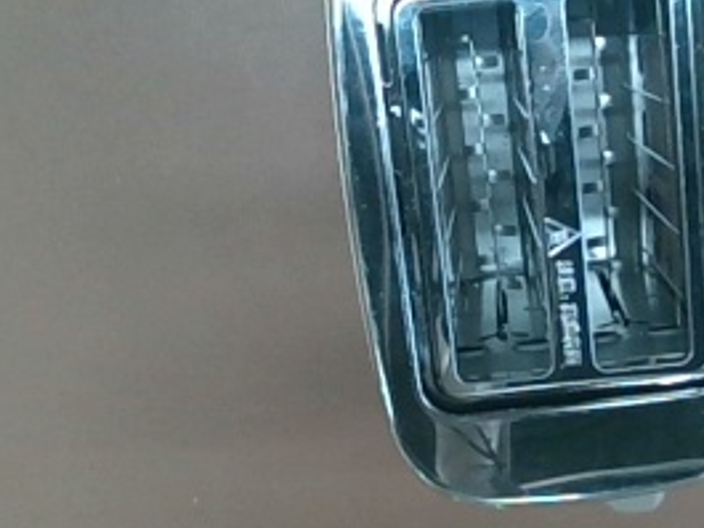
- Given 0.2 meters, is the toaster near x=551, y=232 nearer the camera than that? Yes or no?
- no
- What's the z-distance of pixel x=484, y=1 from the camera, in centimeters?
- 35.2 centimeters
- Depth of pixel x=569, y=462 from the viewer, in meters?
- 0.382 meters
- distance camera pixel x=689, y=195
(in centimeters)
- 36.2 centimeters
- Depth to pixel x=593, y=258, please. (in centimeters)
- 37.0 centimeters
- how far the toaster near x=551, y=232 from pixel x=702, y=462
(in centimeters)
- 10.5 centimeters
